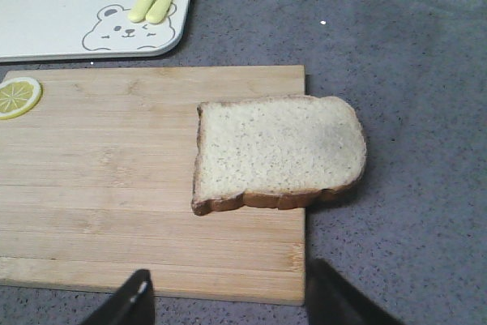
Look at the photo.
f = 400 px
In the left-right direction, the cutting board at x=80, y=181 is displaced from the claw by 131 millimetres to the left.
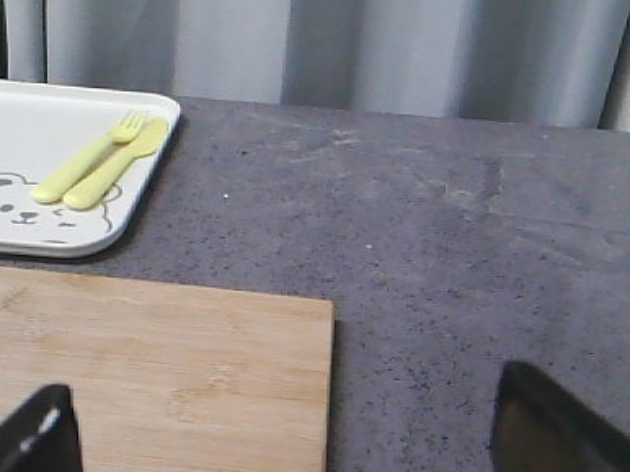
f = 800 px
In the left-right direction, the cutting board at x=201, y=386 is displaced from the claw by 41 millimetres to the left.
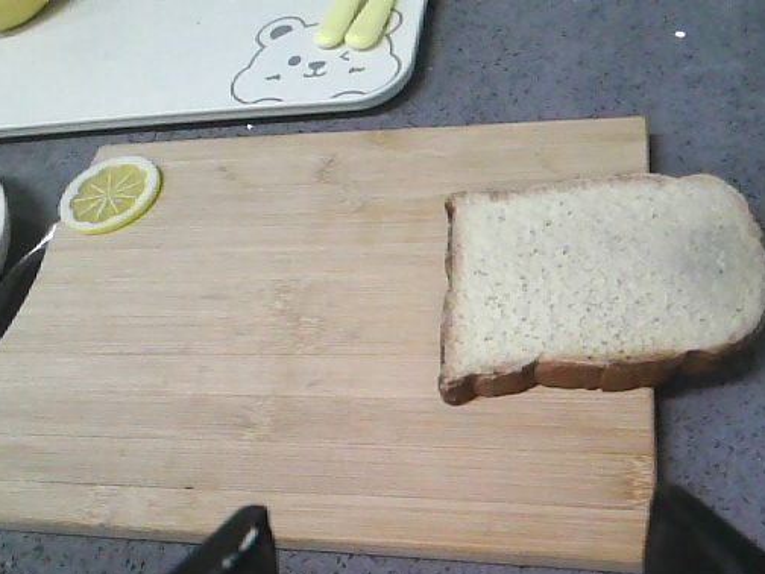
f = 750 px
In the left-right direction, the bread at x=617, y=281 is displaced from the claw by 66 millimetres to the right.
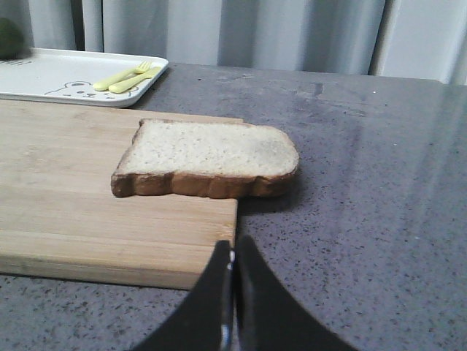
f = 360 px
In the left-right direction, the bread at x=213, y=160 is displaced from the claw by 18 millimetres to the left.
